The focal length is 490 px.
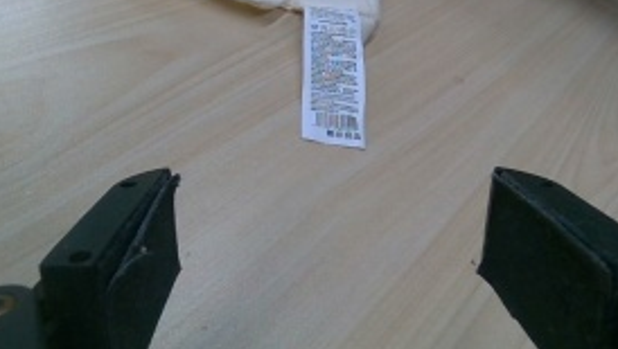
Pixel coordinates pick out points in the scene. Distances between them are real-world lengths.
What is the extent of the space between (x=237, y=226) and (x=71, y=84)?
0.287 feet

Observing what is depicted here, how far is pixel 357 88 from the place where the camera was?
0.223 metres

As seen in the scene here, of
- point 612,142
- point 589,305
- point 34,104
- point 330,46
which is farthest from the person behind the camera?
point 612,142

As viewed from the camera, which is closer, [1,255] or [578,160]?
[1,255]

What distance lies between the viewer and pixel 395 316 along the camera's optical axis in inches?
6.61

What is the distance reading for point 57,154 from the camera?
0.542ft

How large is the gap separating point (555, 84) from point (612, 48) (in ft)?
0.287

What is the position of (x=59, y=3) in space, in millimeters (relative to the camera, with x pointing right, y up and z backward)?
(-111, 76, -211)

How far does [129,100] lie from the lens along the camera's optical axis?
189mm

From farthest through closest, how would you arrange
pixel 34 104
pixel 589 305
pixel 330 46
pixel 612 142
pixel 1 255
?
pixel 612 142 > pixel 330 46 > pixel 34 104 > pixel 1 255 > pixel 589 305

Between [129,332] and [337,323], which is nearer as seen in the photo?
[129,332]

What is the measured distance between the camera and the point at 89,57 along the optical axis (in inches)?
7.73

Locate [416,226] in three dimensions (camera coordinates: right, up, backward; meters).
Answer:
(0.041, -0.020, -0.194)

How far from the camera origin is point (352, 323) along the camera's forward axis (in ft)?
0.530

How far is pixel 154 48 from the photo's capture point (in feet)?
0.692

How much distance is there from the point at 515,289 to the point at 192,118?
0.457 feet

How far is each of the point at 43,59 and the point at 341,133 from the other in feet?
0.409

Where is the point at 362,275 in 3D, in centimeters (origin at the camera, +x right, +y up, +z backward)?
(1.8, -3.6, -17.3)

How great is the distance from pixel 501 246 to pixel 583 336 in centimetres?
2.4

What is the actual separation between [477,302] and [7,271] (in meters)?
0.156

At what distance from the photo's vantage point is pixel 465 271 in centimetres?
18.8

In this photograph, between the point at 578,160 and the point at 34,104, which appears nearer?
the point at 34,104

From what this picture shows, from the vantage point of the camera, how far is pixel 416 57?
0.265 meters
